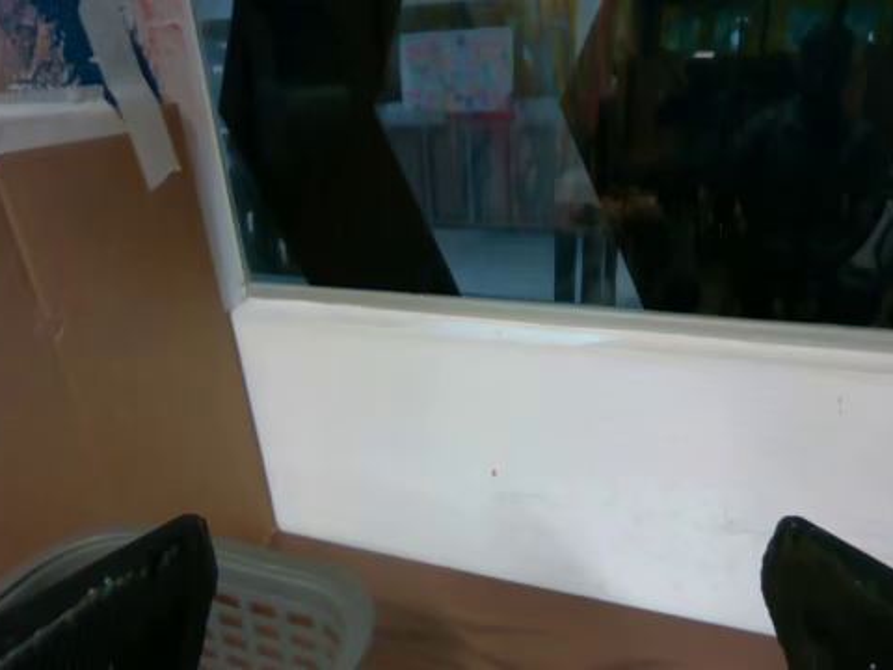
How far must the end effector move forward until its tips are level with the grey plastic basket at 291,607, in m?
About 0.254 meters.

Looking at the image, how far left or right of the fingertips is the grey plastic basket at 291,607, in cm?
14.9 centimeters to the left.

